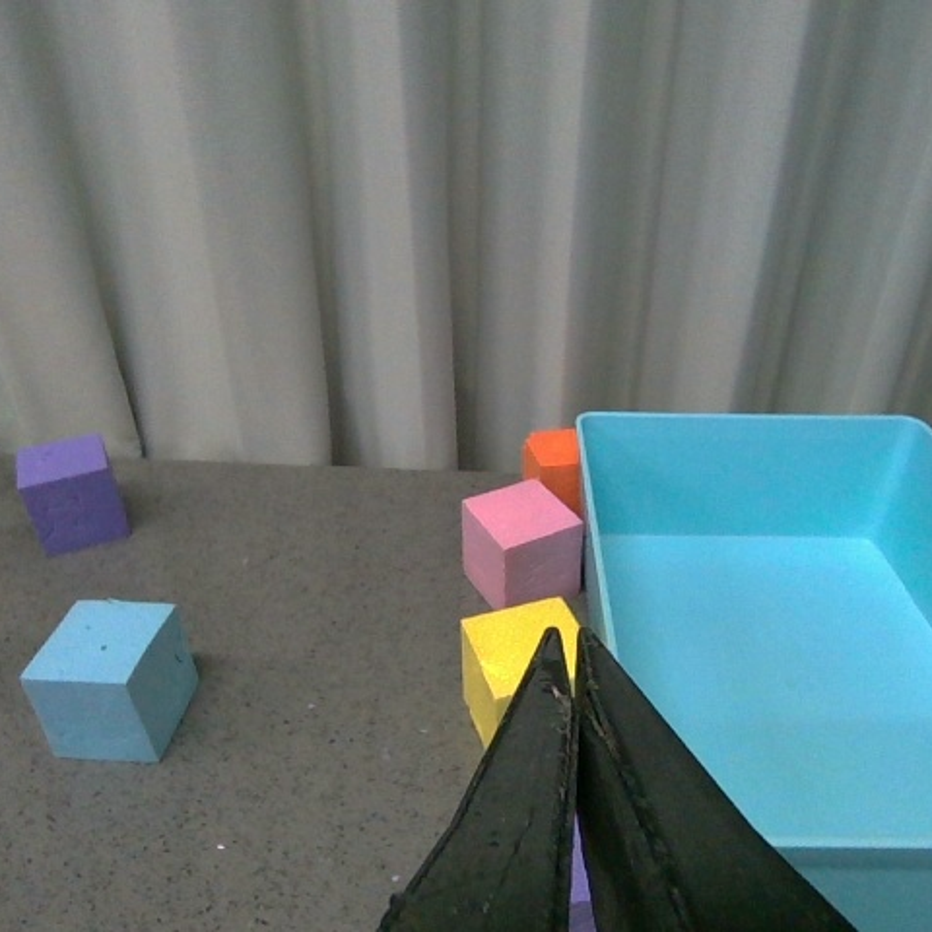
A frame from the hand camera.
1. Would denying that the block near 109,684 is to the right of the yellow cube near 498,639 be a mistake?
no
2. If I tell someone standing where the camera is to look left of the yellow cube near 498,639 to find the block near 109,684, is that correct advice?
yes
